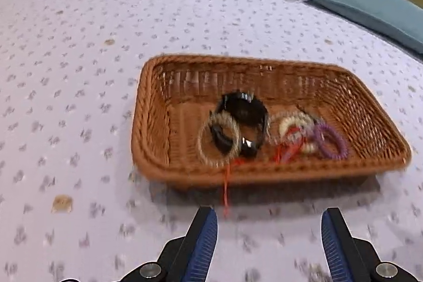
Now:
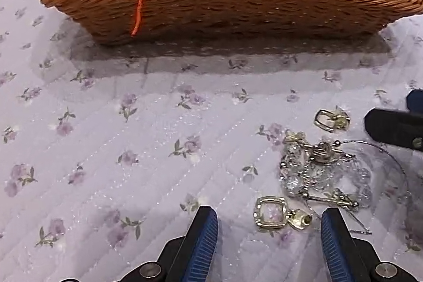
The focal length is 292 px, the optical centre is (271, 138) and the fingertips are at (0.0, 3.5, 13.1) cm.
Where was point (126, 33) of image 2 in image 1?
[196, 187]
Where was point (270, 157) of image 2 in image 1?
[302, 281]
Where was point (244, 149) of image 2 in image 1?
[286, 275]
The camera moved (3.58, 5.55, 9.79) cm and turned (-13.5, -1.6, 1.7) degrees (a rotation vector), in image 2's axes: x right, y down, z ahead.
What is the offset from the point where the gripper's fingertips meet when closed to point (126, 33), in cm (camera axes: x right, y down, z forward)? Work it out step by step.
In image 1: (196, 187)
Lens distortion: too large to triangulate
Depth ≈ 16.7 cm
Right of the camera ≈ -9.6 cm
Down from the camera ≈ -7.0 cm
From the fingertips = (right, down, depth) - fingertips = (-9.6, -7.0, 16.7) - (0.0, 3.5, 13.1) = (-9.6, -10.5, 3.6) cm
Between the fingers? no
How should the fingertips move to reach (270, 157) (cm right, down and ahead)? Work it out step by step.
In image 1: (302, 281)
Lens distortion: too large to triangulate
Depth ≈ 15.0 cm
Right of the camera = (x - centre x) * depth / focal length = (270 - 271) * 15.0 / 292 = -0.1 cm
Down from the camera = (y - centre y) * depth / focal length = (157 - 138) * 15.0 / 292 = 1.0 cm
From the fingertips = (right, down, depth) - fingertips = (-0.1, 1.0, 15.0) - (0.0, 3.5, 13.1) = (-0.1, -2.5, 1.9) cm
Between the fingers? no
